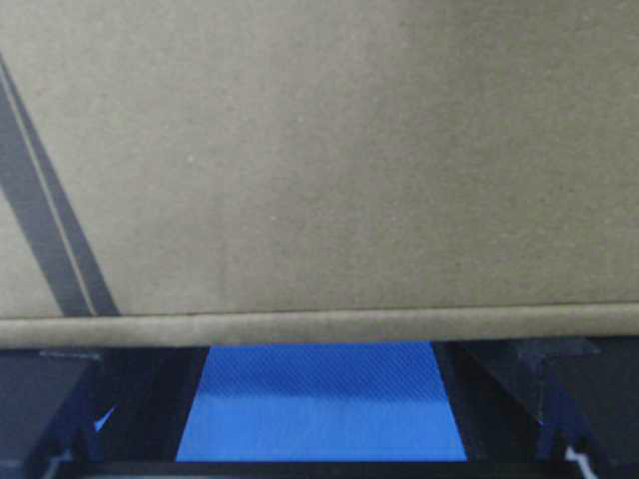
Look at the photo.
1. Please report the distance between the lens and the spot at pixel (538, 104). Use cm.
7.7
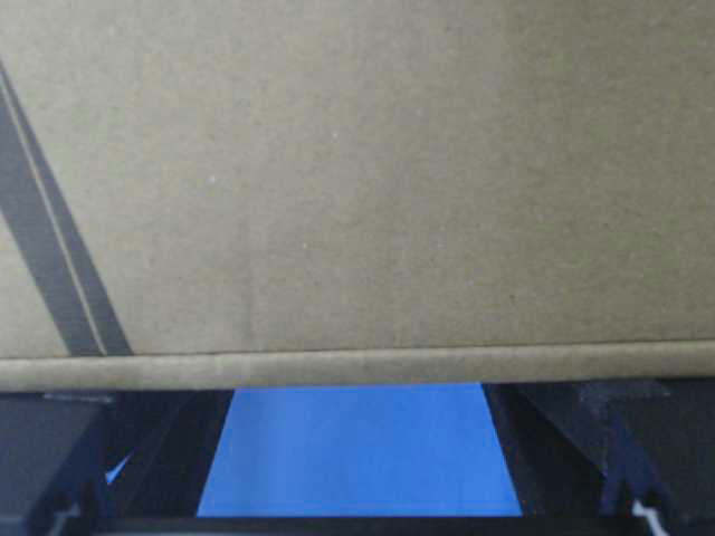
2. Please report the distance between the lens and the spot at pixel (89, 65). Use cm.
7.5
